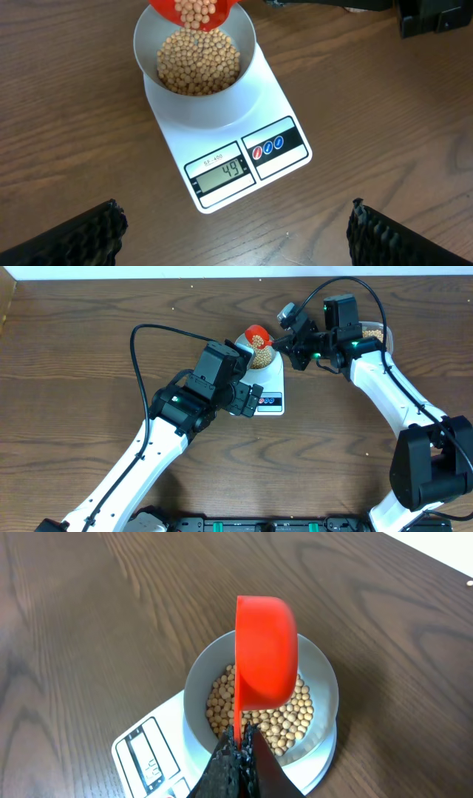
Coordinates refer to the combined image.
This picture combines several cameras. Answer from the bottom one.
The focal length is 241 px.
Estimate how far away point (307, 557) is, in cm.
35.7
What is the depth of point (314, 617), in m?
0.308
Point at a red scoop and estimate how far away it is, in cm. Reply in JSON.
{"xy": [263, 649], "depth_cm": 9.8}
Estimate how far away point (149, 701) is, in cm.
29.6
